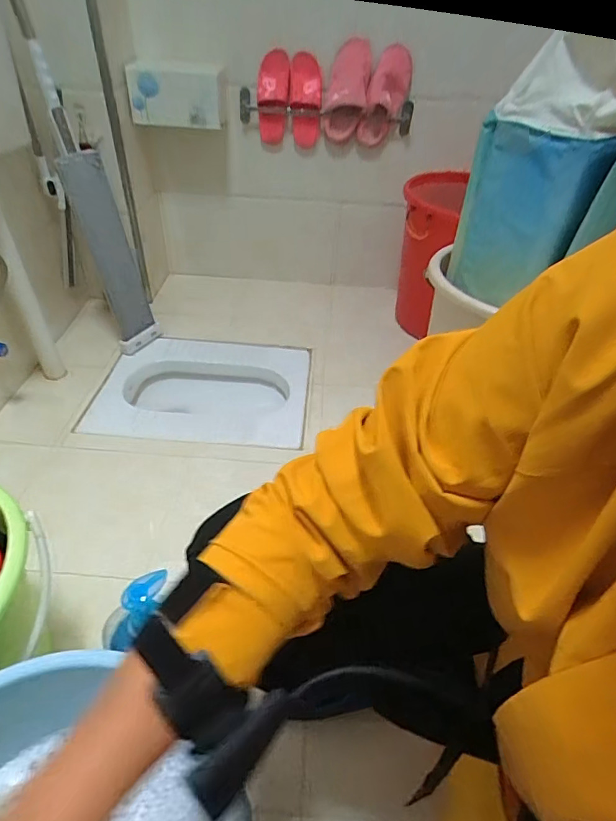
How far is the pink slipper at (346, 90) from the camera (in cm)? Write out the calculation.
Edges: (359, 37), (333, 143)
Actual size parallel to the image plane ≈ 27.6 cm
Size in the image = √((359 − 333)² + (143 − 37)²) = 109 px
Focal length ≈ 470 px
Distance from the camera = focal length × actual size ÷ size in the image = 470 × 27.6 ÷ 109 = 119.0 cm
